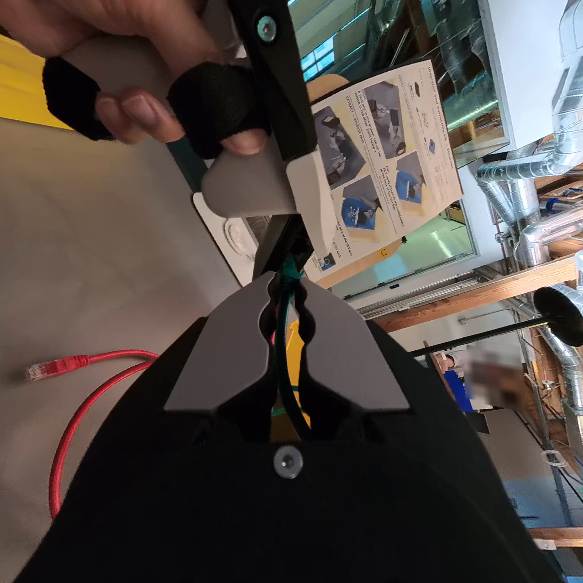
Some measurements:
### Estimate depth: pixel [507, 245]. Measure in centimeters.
approximately 352.5 centimetres

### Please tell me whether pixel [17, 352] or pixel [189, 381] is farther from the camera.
pixel [17, 352]

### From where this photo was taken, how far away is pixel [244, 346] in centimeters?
approximately 8.3 centimetres

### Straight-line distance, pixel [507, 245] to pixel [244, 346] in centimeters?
approximately 469.8 centimetres

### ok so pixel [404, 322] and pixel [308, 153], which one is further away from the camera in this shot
pixel [404, 322]

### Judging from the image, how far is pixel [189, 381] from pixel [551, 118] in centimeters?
approximately 318.1 centimetres

